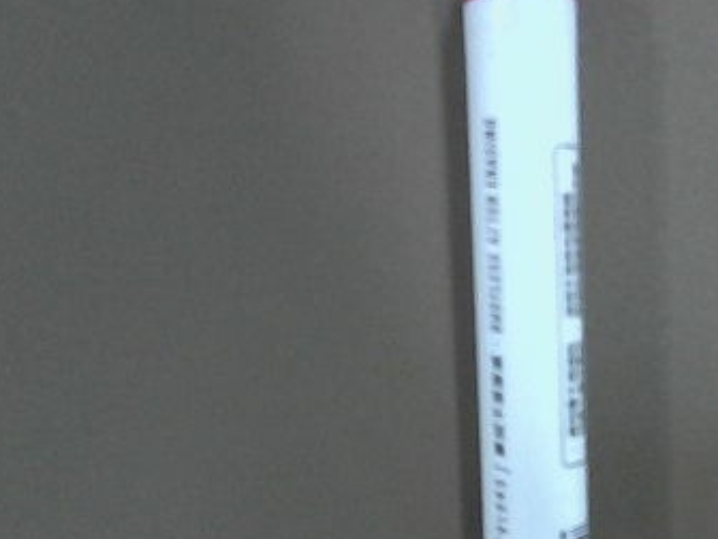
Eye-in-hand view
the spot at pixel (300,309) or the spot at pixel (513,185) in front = The spot at pixel (513,185).
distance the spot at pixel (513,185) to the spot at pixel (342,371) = 4 cm.
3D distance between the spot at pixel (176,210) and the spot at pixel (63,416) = 4 cm.
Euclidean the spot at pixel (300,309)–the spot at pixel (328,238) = 1 cm.
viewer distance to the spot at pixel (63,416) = 16 cm.
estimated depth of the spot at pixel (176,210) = 16 cm.
